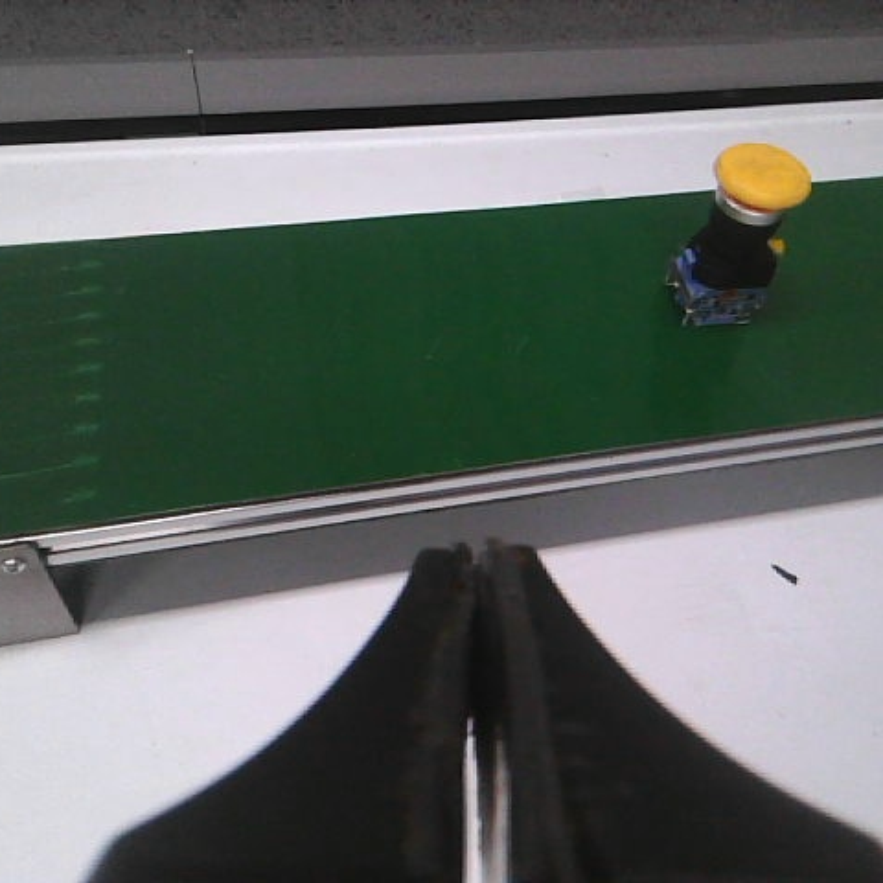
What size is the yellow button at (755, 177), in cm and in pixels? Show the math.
True size: about 3.5 cm
Endpoints: (718, 177), (810, 177)
Apparent size = 810 - 718 = 92 px
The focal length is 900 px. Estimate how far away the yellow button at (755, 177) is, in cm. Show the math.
Distance = focal length * true size / apparent size = 900 * 3.5 / 92 = 34.2 cm
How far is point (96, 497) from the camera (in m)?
0.319
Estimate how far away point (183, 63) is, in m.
0.525
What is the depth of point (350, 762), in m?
0.070
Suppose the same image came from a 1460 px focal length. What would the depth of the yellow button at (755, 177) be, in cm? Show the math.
Distance = focal length * true size / apparent size = 1460 * 3.5 / 92 = 55.5 cm
